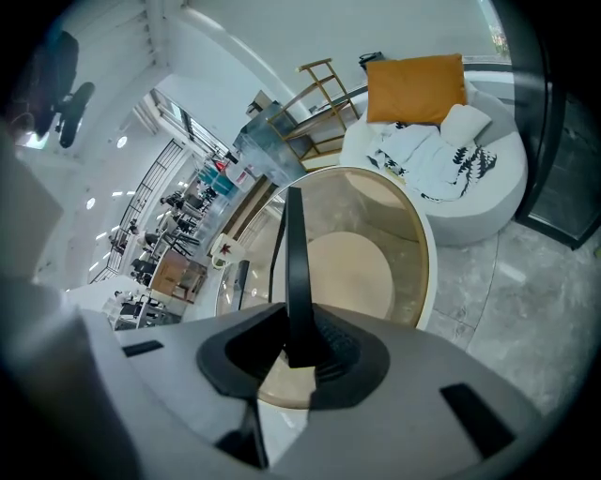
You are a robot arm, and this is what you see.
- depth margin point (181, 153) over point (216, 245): 4.28 meters
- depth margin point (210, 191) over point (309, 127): 4.66 meters
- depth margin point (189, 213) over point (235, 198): 2.04 meters
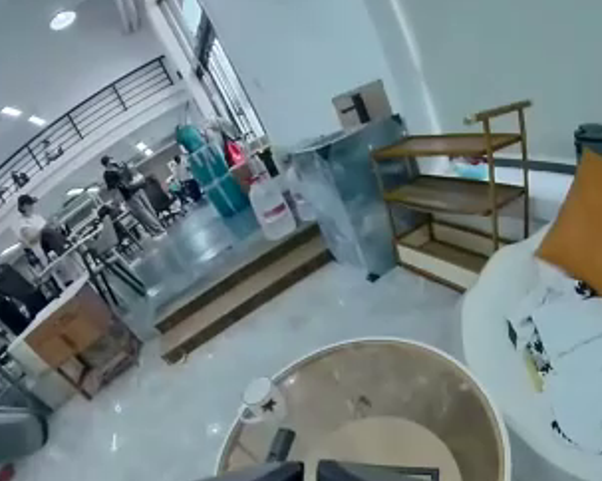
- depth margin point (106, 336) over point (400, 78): 0.52 meters
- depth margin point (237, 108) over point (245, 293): 3.03 meters
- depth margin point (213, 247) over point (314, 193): 1.14 meters
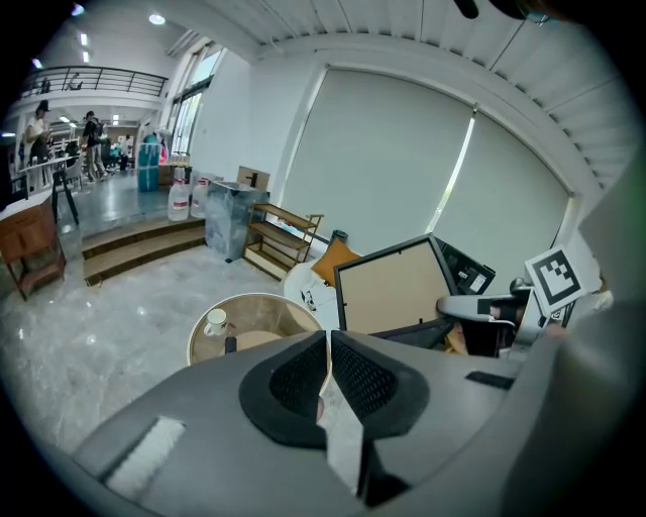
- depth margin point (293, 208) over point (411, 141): 0.68 meters
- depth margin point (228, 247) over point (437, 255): 1.23 meters
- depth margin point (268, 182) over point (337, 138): 0.22 meters
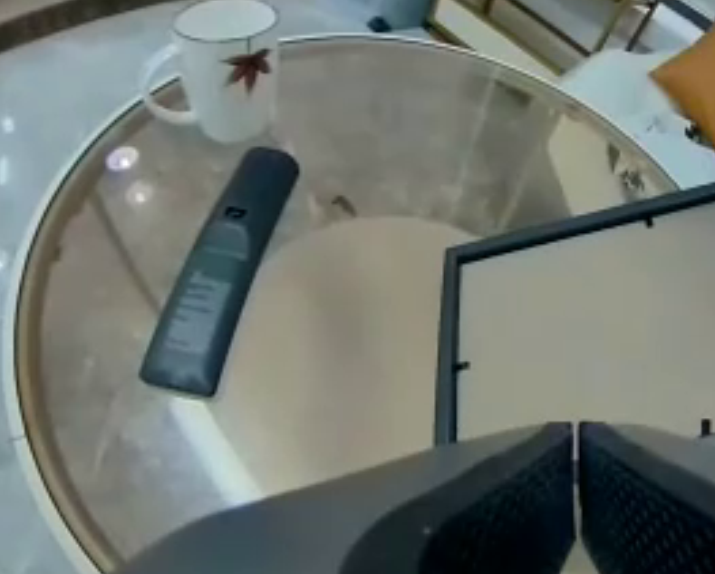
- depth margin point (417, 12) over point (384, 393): 0.79 meters
